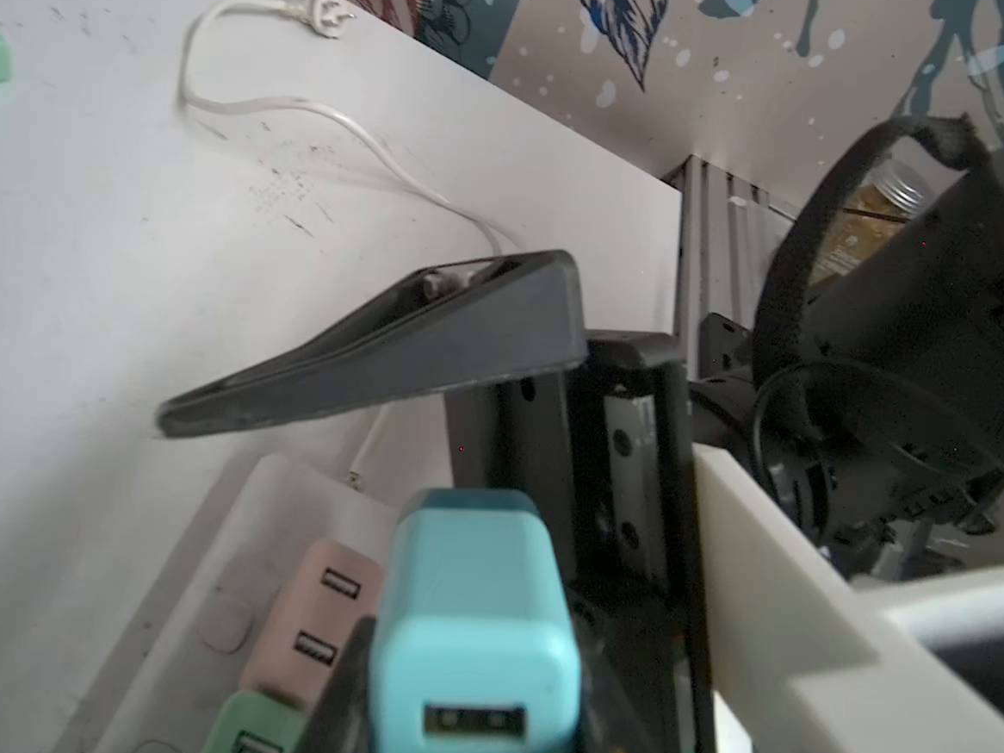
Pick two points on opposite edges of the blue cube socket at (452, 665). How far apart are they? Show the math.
Real size ≈ 2.5 cm
Opposite edges: (370, 664), (579, 668)
Size in pixels = √((579 − 370)² + (668 − 664)²) = 209 px
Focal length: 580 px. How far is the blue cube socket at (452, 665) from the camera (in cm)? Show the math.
Depth = focal length × real size / size in pixels = 580 × 2.5 / 209 = 6.9 cm
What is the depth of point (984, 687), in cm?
6.7
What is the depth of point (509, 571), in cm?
7.9
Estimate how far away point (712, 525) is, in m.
0.118
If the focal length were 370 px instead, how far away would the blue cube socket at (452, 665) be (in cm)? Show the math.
Depth = focal length × real size / size in pixels = 370 × 2.5 / 209 = 4.4 cm
